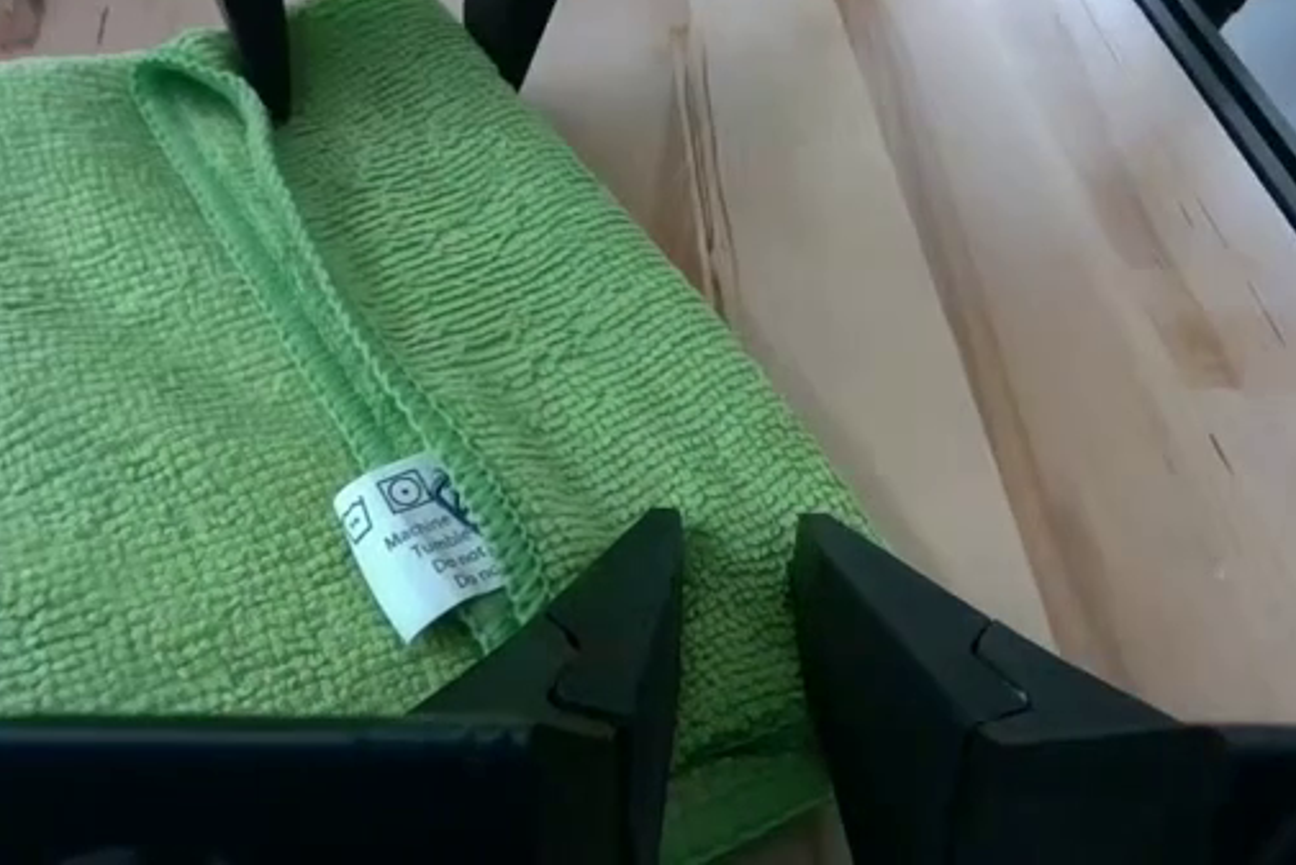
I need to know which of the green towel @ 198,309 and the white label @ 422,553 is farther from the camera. My answer is the green towel.
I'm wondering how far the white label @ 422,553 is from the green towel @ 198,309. Just about 56 mm.
